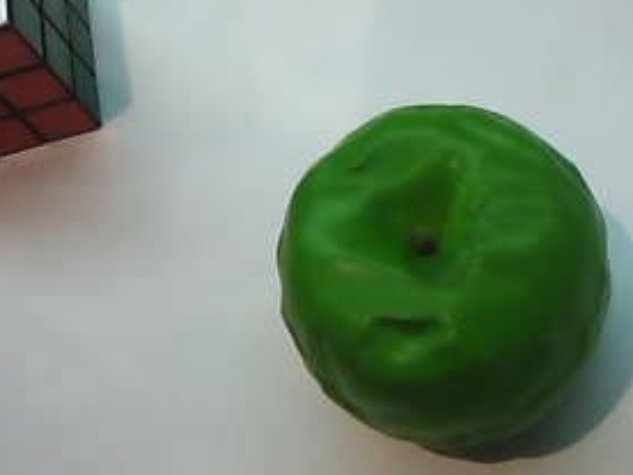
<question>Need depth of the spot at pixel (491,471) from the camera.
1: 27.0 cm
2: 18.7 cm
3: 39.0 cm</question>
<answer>1</answer>
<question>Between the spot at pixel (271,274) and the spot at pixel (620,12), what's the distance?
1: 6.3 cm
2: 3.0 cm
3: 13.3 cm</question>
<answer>3</answer>
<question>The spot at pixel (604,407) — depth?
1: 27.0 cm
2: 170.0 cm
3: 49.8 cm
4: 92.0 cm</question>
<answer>1</answer>
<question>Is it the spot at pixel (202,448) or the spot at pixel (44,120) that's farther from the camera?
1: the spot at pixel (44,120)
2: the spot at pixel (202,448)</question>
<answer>1</answer>
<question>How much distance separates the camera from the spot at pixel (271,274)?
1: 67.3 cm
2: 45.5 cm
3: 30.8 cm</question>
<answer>3</answer>
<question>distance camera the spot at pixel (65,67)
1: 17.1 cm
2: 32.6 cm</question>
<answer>2</answer>
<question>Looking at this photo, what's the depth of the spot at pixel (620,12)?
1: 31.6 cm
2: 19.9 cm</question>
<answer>1</answer>
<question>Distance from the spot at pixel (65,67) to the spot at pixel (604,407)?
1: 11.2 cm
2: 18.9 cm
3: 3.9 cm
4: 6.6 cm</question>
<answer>2</answer>
